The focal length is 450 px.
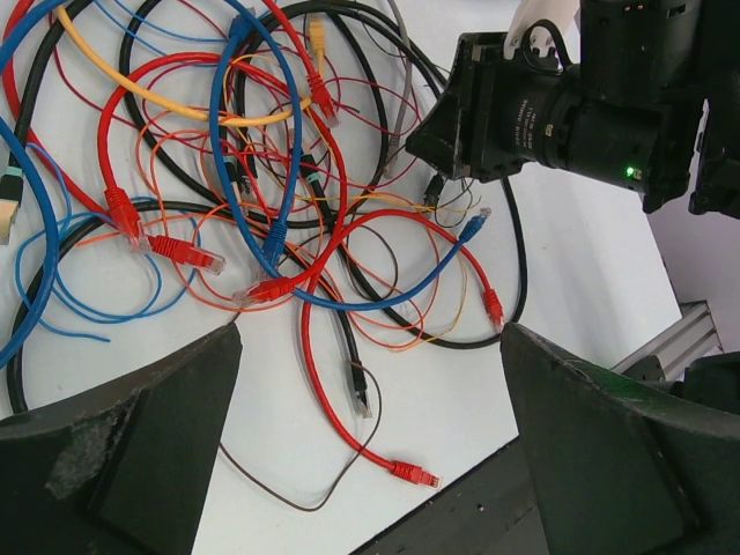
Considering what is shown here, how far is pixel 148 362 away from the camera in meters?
0.279

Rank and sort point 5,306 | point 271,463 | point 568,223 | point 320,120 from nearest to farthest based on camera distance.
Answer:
point 5,306 → point 271,463 → point 320,120 → point 568,223

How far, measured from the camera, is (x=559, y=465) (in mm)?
104

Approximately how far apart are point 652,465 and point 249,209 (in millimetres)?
303

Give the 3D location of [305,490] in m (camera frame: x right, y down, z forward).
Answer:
(-0.048, 0.147, 0.315)

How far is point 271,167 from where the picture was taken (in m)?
0.349

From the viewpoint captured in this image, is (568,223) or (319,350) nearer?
(319,350)

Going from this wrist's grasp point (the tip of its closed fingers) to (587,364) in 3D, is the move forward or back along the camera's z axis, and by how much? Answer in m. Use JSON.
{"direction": "back", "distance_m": 0.044}

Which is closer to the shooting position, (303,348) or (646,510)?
(646,510)

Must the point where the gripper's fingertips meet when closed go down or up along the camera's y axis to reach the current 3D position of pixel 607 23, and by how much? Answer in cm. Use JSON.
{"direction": "up", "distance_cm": 13.7}

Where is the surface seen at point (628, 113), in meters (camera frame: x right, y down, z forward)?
(0.138, -0.091, 0.243)

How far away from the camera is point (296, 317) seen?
1.108 feet

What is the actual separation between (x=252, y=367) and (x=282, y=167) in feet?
0.516

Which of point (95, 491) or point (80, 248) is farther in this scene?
point (80, 248)

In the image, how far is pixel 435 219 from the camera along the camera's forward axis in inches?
16.53

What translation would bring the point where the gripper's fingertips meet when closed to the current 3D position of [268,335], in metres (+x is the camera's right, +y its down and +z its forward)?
(-0.073, 0.022, 0.174)

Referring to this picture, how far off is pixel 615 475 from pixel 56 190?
31.7 cm

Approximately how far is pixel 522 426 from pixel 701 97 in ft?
0.665

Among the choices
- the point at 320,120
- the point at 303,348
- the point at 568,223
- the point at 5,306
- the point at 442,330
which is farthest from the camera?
the point at 568,223

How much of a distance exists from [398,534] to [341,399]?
0.114 meters

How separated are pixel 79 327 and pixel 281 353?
0.126 metres

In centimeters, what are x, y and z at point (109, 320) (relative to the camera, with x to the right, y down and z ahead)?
(-16.1, 2.4, 27.3)

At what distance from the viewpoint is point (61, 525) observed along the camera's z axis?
0.067 metres

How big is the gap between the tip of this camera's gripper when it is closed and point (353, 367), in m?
0.202

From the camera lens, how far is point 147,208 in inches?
11.51

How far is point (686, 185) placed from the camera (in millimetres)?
256

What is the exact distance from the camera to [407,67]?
1.466 feet
